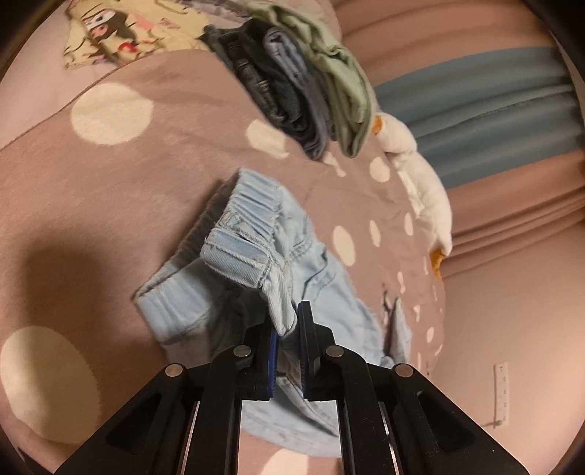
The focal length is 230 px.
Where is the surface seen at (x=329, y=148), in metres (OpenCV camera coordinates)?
(0.076, -0.201, 0.415)

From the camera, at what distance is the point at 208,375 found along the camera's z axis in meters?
0.062

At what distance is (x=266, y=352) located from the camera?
0.080m

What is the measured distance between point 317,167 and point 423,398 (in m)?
0.335

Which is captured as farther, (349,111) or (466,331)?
(466,331)

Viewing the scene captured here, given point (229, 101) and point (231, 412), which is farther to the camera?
point (229, 101)

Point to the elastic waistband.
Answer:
[252, 204]

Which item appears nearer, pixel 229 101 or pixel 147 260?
pixel 147 260

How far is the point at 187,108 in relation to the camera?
15.6 cm

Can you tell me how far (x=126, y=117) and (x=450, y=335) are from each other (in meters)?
1.701

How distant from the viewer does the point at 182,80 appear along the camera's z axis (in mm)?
151

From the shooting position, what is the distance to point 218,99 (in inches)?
7.43

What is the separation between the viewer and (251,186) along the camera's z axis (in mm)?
142

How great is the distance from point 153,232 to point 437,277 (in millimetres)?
1011

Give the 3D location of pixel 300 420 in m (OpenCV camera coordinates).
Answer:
(0.007, 0.149, 0.154)

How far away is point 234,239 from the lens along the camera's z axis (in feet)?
0.362

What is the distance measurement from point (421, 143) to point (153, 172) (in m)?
1.361

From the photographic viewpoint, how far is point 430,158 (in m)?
1.070
